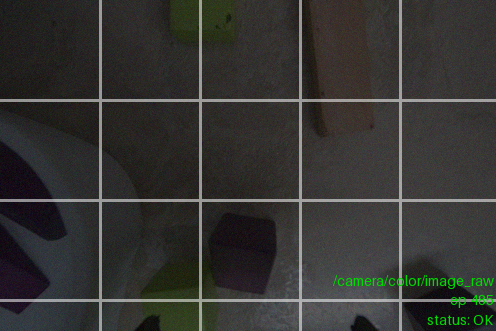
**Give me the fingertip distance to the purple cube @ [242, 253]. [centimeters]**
About 2.7 centimeters.

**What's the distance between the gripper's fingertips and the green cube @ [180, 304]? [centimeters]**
About 4.6 centimeters.

